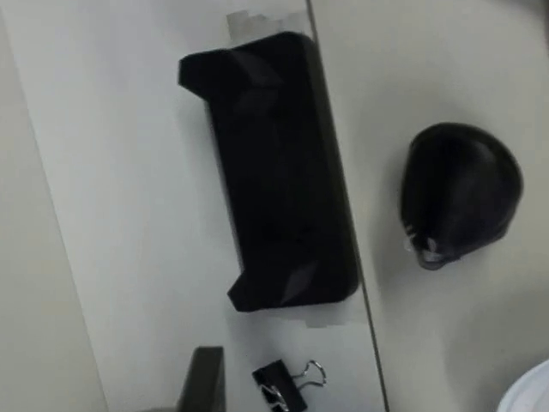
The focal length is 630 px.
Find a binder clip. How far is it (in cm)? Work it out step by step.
Pixel: (280, 386)
Edge pixels: (281, 360), (306, 407)
Apparent span = sqrt((306 - 281)^2 + (407 - 360)^2) = 53 px
Physical span: about 3.0 cm
Distance from the camera = focal length * physical span / apparent span = 630 * 3.0 / 53 = 35.7 cm
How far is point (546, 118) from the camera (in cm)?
28.2
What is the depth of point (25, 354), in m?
0.378
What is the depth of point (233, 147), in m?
0.327
